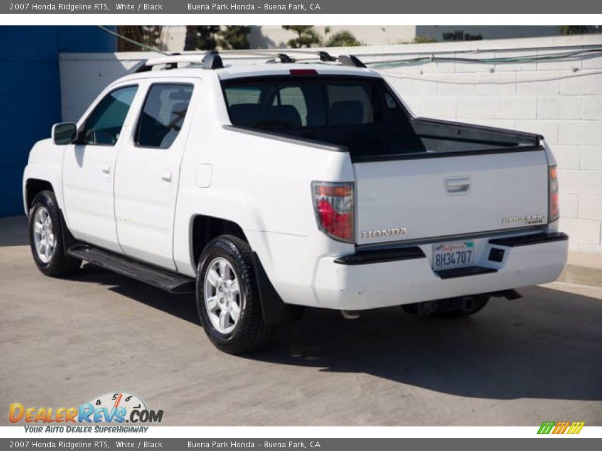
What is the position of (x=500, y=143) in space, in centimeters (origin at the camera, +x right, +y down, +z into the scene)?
(144, -59, 668)

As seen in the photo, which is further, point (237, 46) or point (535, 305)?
point (237, 46)

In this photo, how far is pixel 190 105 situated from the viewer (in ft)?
22.4

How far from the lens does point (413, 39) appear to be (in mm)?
43312

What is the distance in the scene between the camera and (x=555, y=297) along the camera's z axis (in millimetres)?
8141

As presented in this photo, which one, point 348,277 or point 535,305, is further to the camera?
point 535,305

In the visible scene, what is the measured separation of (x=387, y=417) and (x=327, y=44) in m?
39.3

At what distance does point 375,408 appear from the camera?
5.36 meters

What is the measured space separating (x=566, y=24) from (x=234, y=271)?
17.2 feet

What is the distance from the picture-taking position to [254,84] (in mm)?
6996

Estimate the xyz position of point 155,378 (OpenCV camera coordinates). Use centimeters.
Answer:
(-92, 97, 590)

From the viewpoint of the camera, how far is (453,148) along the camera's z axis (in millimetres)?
7172

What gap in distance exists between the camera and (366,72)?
7.48m

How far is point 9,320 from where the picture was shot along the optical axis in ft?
24.0

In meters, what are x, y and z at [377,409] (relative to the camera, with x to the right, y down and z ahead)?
(0.44, 1.06, 5.34)

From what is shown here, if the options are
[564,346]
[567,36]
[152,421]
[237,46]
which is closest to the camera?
[152,421]

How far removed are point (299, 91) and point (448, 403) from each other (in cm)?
289

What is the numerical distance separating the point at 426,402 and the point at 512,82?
5.28m

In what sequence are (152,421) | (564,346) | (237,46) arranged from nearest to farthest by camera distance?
1. (152,421)
2. (564,346)
3. (237,46)

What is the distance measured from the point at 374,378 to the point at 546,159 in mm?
1885

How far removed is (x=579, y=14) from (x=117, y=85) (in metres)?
4.62

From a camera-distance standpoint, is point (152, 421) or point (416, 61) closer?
point (152, 421)

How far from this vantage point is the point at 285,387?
18.8 ft
